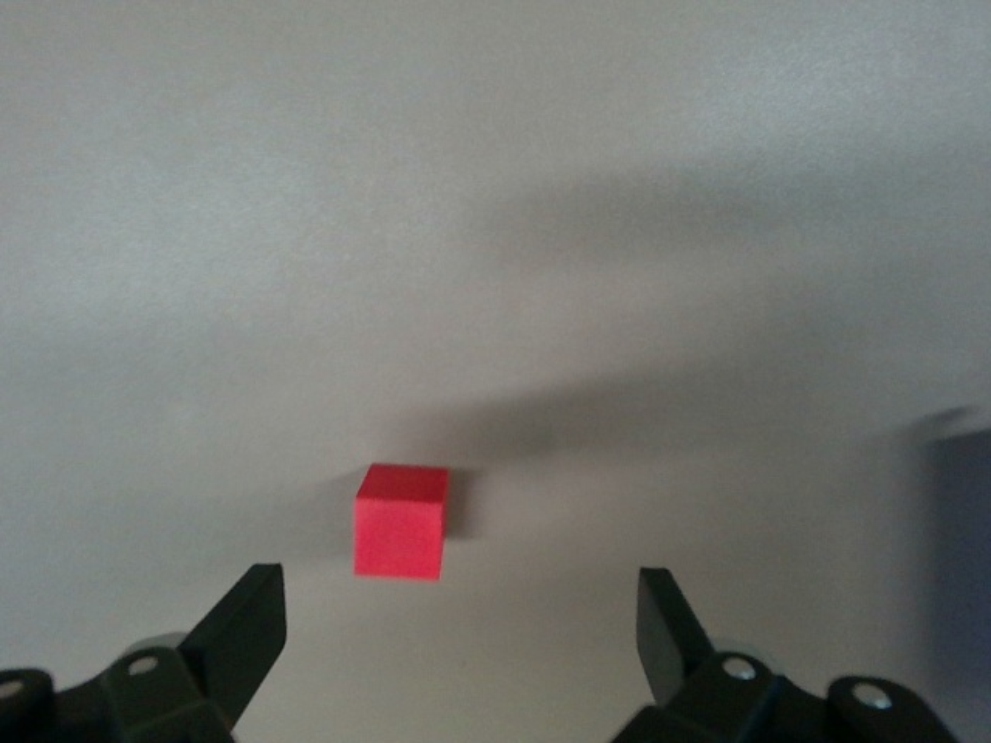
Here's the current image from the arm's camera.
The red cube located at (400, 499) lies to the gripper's left.
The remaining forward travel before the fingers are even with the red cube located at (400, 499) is 0.067 metres.
